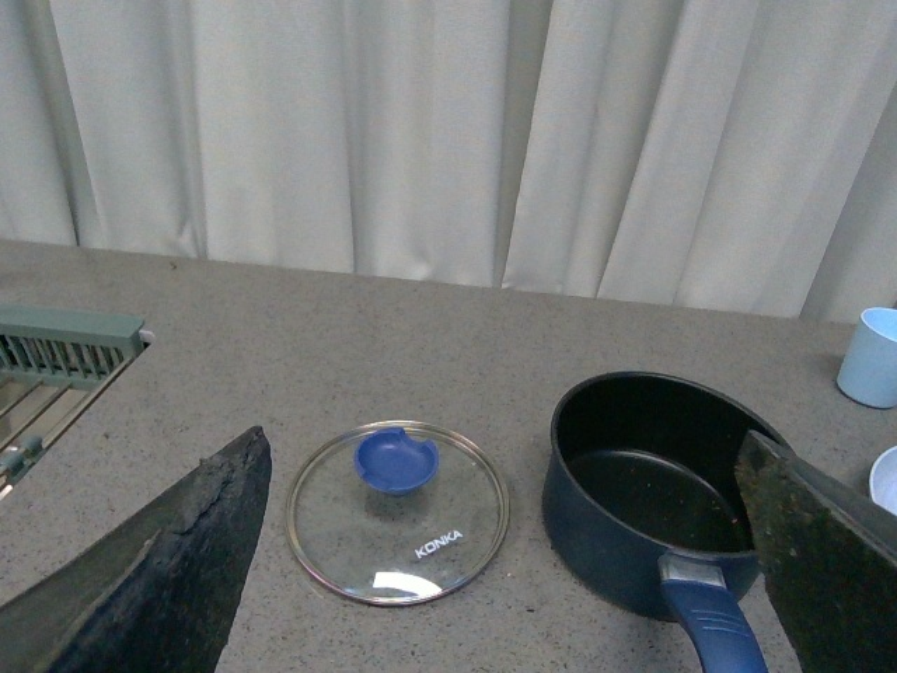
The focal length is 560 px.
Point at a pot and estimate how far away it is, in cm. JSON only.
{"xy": [642, 508], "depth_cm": 44.0}
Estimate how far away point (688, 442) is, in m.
0.46
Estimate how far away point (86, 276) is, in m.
0.71
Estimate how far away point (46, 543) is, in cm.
39.2
